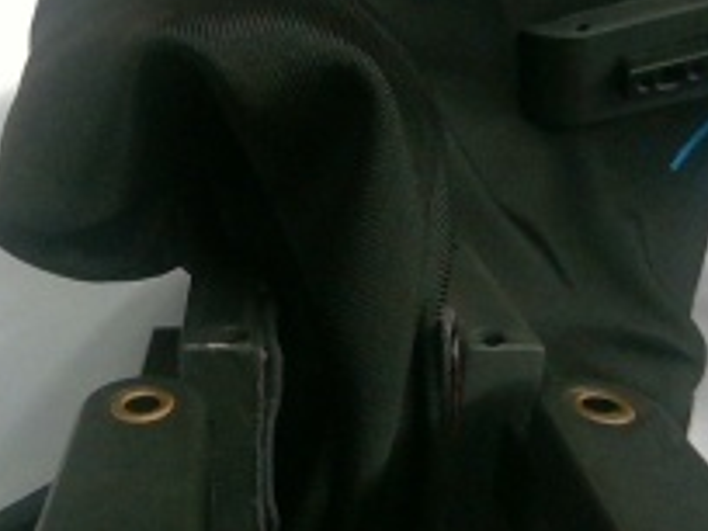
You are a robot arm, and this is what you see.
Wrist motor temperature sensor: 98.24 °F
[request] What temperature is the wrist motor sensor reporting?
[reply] The wrist motor sensor reports 98.24 °F.
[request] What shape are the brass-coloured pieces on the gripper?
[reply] Round rings
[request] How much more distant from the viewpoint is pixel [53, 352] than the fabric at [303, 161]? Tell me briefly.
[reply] Around 8.0cm, I think.
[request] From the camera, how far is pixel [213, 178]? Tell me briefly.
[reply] Maybe 9.4cm.
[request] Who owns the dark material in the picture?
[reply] I can't tell from the photo who owns it.
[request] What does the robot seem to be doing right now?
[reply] Gripping a piece of dark cloth
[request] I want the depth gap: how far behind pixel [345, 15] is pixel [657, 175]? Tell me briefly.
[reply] Close to 10.9cm.
